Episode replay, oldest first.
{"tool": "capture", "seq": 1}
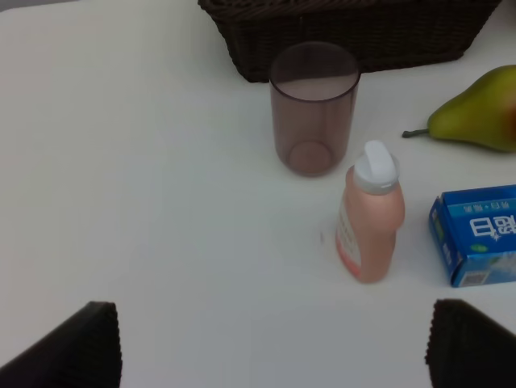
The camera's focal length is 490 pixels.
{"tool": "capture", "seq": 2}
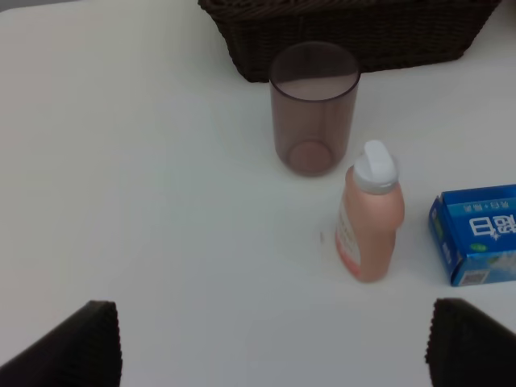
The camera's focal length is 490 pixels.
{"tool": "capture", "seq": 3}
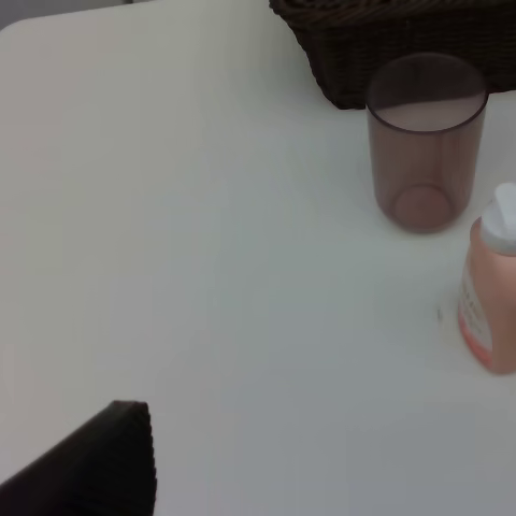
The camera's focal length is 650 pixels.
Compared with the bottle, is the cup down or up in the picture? up
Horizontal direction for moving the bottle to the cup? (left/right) left
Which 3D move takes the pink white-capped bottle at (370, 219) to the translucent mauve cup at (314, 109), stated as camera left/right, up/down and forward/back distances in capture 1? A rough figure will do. left by 25mm, up by 64mm, forward by 41mm
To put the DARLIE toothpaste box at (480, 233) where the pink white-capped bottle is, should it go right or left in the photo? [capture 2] left
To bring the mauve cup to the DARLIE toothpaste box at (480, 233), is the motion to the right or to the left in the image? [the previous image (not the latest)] right
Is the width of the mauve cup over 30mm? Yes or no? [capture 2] yes
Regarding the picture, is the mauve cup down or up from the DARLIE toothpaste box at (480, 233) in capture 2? up
